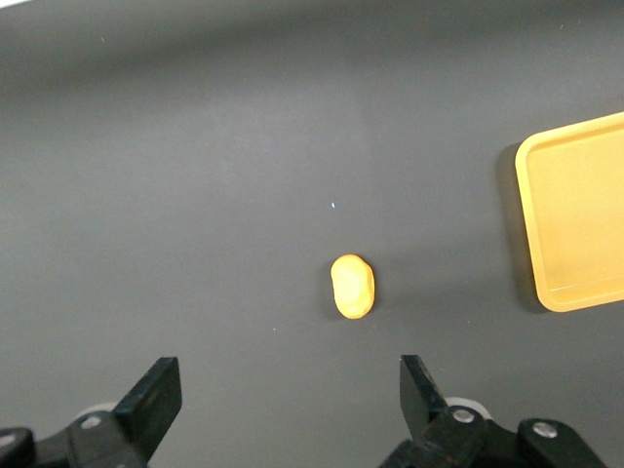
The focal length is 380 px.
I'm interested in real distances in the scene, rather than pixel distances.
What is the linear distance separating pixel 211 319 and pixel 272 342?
107 millimetres

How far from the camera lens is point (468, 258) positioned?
57.6cm

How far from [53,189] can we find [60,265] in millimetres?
124

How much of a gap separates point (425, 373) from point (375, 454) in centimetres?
59.7

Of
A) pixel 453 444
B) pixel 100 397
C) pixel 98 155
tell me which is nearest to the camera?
pixel 453 444

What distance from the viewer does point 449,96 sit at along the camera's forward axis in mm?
542

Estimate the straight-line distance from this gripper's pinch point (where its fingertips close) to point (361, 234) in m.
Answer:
0.429

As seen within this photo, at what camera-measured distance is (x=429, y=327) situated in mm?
596

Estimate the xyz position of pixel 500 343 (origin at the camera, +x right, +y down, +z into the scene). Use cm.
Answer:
(29.3, 16.7, 59.4)

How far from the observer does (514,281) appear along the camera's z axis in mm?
578

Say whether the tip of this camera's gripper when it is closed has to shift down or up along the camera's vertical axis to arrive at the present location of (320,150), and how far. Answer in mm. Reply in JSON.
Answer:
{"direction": "up", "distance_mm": 193}

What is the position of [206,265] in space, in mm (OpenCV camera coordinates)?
(-173, 44, 600)

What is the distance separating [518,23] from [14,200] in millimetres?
806

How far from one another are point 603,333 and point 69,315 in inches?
33.82

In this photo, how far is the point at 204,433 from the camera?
25.40 inches

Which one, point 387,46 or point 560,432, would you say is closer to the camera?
point 560,432

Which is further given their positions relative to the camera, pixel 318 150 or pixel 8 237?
pixel 8 237

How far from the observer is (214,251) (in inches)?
23.46

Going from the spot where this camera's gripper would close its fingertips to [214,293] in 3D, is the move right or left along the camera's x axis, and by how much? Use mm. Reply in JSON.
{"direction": "left", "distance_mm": 150}

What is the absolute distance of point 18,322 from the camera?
0.632 metres

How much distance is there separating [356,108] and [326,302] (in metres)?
0.299

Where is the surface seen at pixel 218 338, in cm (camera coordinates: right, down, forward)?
(-15.7, 16.5, 61.8)

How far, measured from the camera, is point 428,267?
0.582 meters

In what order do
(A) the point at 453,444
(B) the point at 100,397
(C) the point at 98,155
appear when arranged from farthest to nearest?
(B) the point at 100,397, (C) the point at 98,155, (A) the point at 453,444

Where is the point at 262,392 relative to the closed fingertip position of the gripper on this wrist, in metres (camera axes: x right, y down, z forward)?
(-0.077, 0.195, 0.464)

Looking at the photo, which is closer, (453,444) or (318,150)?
(453,444)

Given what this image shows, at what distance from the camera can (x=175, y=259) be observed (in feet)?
1.974
